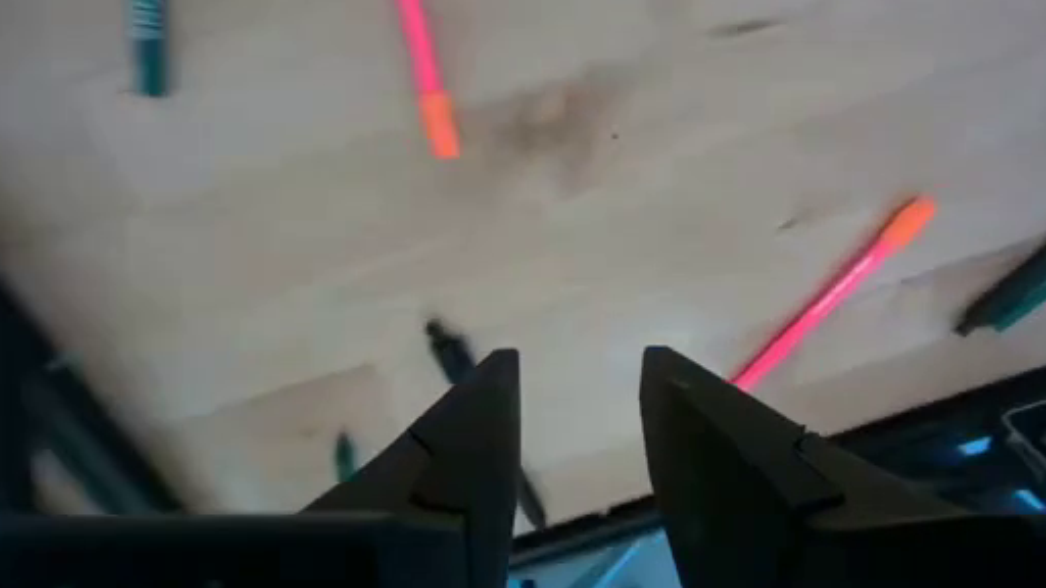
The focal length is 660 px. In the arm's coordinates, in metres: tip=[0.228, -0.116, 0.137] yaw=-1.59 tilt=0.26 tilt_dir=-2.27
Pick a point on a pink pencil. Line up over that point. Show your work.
Pink pencil: at (430, 88)
Spot straight below the gripper: (457, 119)
Gap right in the image ~ -0.010 m
Gap up in the image ~ 0.012 m
Image right, in the arm's axes = (cos(yaw), sin(yaw)) = (cos(-1.59), sin(-1.59)) = (-0.019, -1.000)
Image up, in the arm's axes = (-sin(yaw), cos(yaw)) = (1.000, -0.019)
Move = gap right * image right + gap up * image up = -0.010 * (-0.019, -1.000) + 0.012 * (1.000, -0.019) = (0.012, 0.010) m
Goal = tip + move = (0.228, -0.116) + (0.012, 0.010) = (0.240, -0.106) m
Length of the move = sqrt(0.012**2 + 0.010**2) = 0.016 m
Lined up before moving (within 0.02 m)? 0.016 < 0.02, so yes
